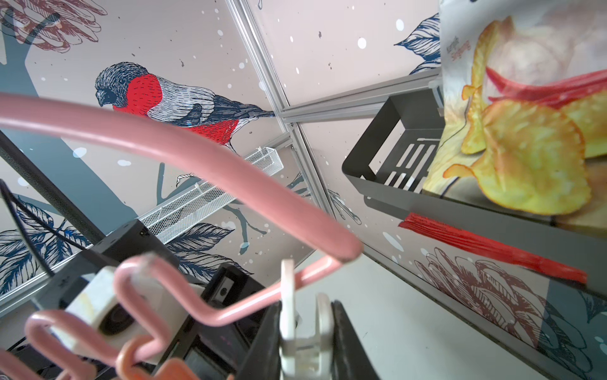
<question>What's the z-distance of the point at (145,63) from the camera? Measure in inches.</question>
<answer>That's 19.0 inches.</answer>
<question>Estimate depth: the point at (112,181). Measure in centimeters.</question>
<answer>49.6 centimeters from the camera.</answer>
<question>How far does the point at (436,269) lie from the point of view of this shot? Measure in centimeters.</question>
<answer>It's roughly 47.8 centimeters from the lens.</answer>
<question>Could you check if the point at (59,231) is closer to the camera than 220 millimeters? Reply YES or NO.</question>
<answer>NO.</answer>
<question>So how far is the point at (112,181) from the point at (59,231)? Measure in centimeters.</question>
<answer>roughly 14.2 centimeters</answer>
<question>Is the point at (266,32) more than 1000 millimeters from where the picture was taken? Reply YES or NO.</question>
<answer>NO.</answer>
